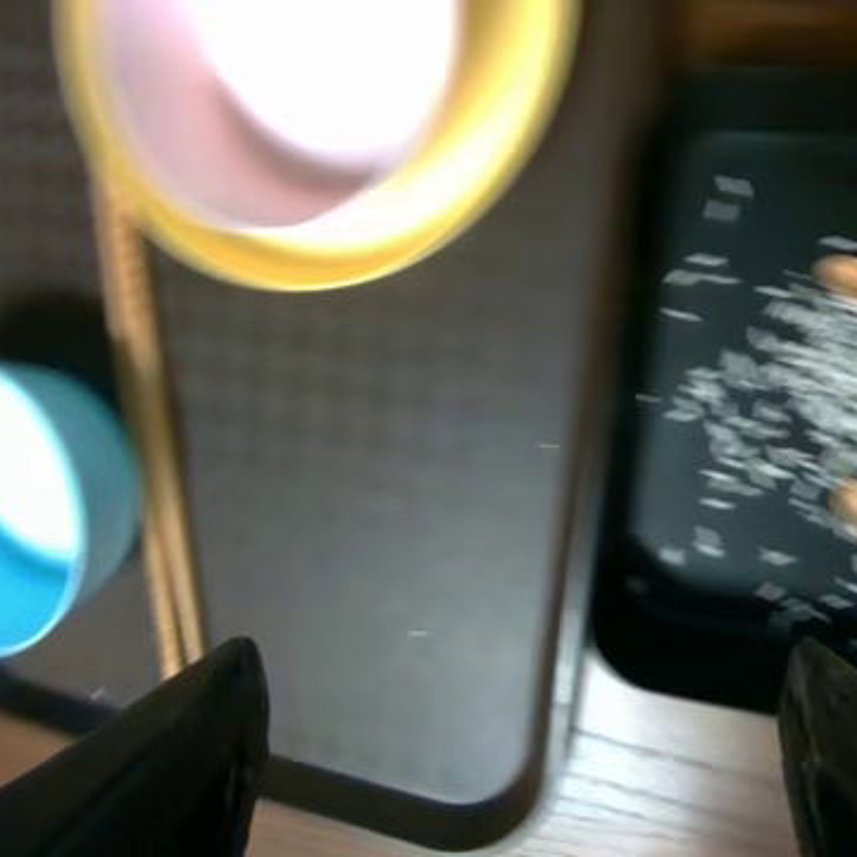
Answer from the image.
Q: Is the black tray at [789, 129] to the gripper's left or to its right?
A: right
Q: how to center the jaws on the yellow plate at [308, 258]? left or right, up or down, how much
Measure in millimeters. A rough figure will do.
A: left by 75, up by 11
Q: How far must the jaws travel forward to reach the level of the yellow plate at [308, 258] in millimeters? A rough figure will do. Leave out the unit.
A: 201
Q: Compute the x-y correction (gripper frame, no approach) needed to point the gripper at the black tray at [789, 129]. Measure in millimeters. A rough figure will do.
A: right by 85, up by 55
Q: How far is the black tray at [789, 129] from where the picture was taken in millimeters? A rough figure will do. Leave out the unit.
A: 241
